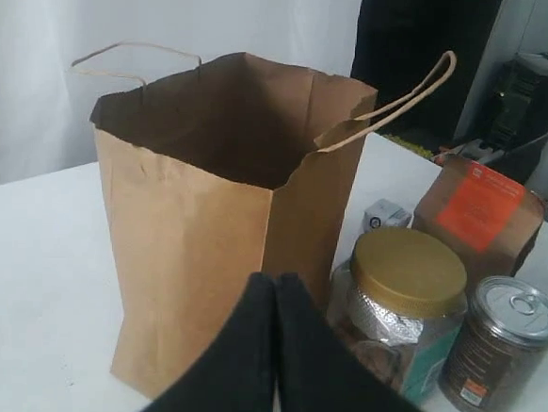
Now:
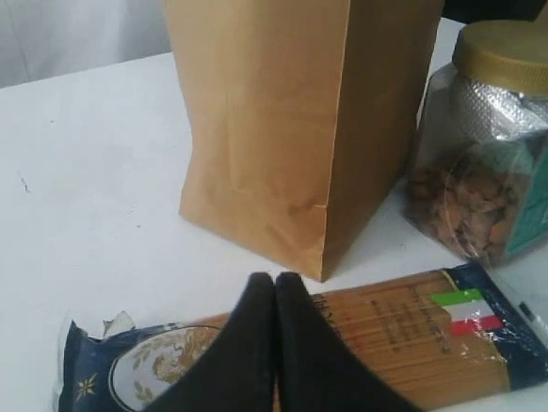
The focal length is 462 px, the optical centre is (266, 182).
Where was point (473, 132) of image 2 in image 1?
[364, 328]
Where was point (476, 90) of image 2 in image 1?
[366, 300]
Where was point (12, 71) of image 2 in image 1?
out of view
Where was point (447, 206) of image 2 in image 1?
hidden
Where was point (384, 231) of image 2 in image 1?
hidden
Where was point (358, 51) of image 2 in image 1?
hidden
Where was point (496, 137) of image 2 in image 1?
[380, 339]
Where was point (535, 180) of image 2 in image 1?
[411, 373]
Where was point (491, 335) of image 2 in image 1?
out of view
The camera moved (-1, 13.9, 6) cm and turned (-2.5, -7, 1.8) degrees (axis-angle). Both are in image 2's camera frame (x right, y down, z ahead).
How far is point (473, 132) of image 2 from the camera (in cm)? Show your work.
Same point in image 1: (364, 328)
Lens distortion: small
Corrected for the turn = (364, 328) rotated by (2.5, 7, -1.8) degrees = (428, 307)
Shift in y = 307 - 132 = 175 px
Pixels from centre = 307 - 182 = 125 px
Depth = (focal length * move down - pixels from centre * move ahead) / shift = (462 * 13.9 - 125 * 6) / 175 = (6421.8 - 750) / 175 = 5671.8 / 175 = 32.4 cm
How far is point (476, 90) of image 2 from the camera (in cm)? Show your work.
Same point in image 1: (366, 300)
Lens distortion: small
Corrected for the turn = (366, 300) rotated by (2.5, 7, -1.8) degrees = (429, 278)
Shift in y = 278 - 90 = 188 px
Pixels from centre = 278 - 182 = 96 px
Depth = (focal length * move down - pixels from centre * move ahead) / shift = (462 * 13.9 - 96 * 6) / 188 = (6421.8 - 576) / 188 = 5845.8 / 188 = 31.1 cm
